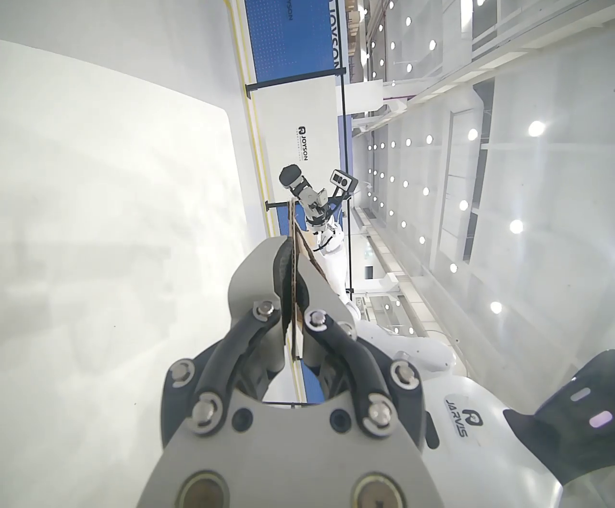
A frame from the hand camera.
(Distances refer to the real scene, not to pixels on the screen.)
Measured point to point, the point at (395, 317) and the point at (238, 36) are 6.591 m apart.
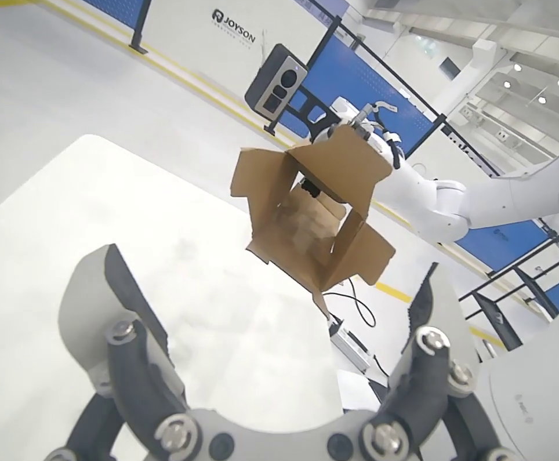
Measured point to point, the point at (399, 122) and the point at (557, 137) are 3.252 m apart.
